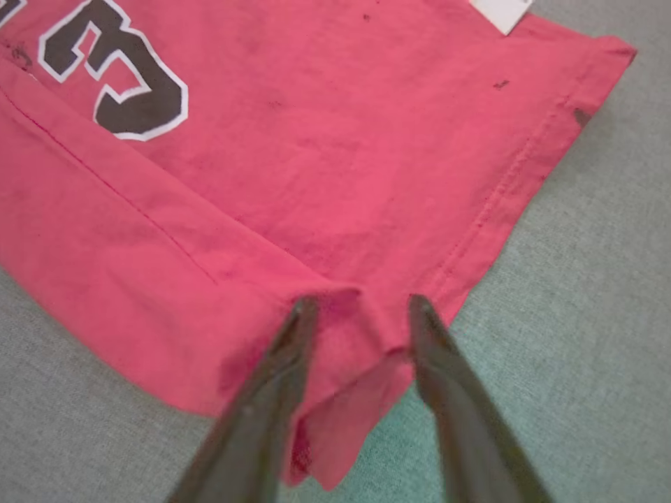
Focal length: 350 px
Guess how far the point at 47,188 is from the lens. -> 14.8cm
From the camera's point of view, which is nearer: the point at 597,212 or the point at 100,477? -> The point at 100,477
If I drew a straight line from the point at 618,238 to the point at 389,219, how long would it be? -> 10.9cm
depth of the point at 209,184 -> 14.1cm
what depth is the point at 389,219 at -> 14.0cm
